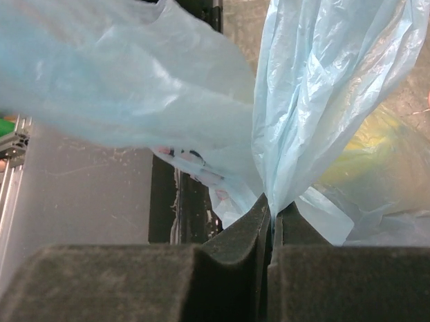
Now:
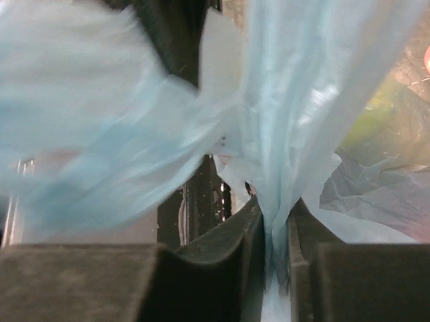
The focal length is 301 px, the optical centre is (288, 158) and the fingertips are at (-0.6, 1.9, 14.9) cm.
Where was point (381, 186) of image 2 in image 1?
[382, 232]
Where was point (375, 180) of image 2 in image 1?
[376, 225]
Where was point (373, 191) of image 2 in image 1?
[374, 236]
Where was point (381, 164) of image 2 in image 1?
[382, 209]
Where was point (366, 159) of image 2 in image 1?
[366, 204]
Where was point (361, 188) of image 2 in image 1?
[361, 232]
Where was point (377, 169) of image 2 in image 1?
[378, 215]
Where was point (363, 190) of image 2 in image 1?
[363, 235]
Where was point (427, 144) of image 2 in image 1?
[429, 189]
